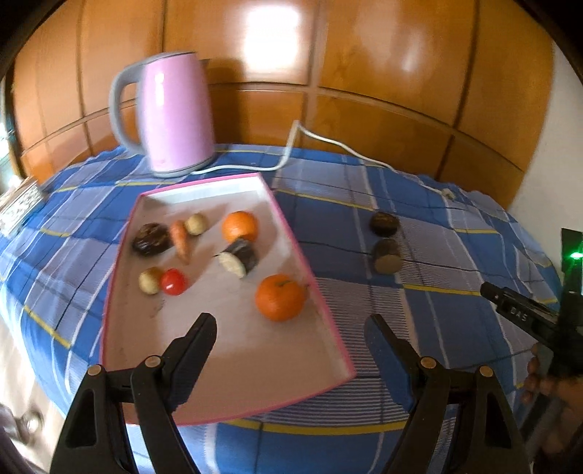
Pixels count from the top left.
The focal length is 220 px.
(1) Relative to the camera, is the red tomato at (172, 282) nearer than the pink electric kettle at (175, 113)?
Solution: yes
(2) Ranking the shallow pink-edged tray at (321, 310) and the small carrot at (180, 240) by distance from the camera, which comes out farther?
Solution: Checking the shallow pink-edged tray at (321, 310) against the small carrot at (180, 240), the farther from the camera turns out to be the small carrot.
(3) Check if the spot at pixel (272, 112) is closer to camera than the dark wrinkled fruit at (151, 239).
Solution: no
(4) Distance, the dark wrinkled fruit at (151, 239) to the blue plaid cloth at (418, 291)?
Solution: The Euclidean distance from the dark wrinkled fruit at (151, 239) to the blue plaid cloth at (418, 291) measures 0.319 m.
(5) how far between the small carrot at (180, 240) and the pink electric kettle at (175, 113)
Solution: The vector from the small carrot at (180, 240) to the pink electric kettle at (175, 113) has a length of 0.246 m.
